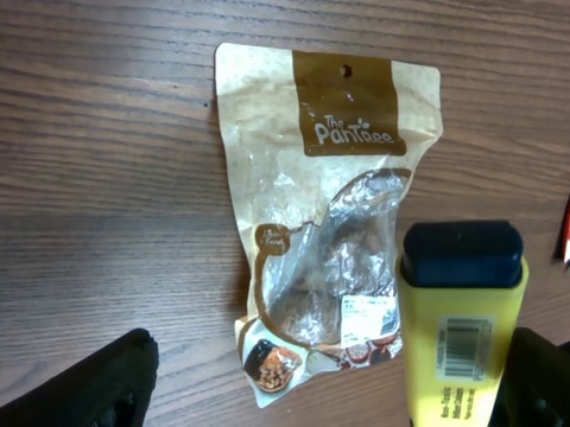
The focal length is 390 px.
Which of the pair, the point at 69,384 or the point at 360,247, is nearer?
the point at 69,384

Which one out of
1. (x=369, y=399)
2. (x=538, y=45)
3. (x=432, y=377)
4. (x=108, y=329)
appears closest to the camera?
(x=432, y=377)

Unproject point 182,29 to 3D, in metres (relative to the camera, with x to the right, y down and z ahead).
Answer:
(-0.051, -0.093, 0.199)

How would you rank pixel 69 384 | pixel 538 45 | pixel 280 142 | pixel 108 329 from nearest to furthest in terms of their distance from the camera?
pixel 69 384
pixel 280 142
pixel 108 329
pixel 538 45

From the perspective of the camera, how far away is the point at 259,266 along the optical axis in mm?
243

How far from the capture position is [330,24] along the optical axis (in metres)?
0.223

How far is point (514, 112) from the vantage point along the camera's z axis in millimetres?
300

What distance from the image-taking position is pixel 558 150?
337 mm

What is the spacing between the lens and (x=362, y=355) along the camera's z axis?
289mm

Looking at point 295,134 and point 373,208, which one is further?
point 373,208

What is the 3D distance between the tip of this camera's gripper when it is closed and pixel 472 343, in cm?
3.6

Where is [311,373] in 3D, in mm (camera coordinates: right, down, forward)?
(20, 116, 278)

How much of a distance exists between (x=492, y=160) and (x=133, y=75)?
274mm

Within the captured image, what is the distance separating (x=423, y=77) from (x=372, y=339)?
0.192 m

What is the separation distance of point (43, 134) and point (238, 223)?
0.346 feet

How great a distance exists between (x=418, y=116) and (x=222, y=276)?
6.55 inches

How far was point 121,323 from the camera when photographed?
242 mm

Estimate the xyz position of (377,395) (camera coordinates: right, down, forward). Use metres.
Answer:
(0.088, 0.174, 0.359)

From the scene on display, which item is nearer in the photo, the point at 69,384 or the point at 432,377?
the point at 69,384

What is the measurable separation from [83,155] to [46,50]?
4.9 cm

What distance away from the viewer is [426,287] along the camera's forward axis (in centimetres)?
7.7

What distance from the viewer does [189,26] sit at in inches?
7.84

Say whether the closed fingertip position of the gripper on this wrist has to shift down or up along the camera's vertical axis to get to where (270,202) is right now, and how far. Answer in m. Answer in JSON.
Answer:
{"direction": "up", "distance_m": 0.040}

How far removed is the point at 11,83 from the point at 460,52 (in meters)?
0.264

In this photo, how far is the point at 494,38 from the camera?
26.8 centimetres

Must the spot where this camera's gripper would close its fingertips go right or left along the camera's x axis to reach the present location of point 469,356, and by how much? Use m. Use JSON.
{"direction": "right", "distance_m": 0.033}

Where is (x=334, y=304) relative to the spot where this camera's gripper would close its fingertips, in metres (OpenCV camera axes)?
(0.026, 0.028, 0.167)
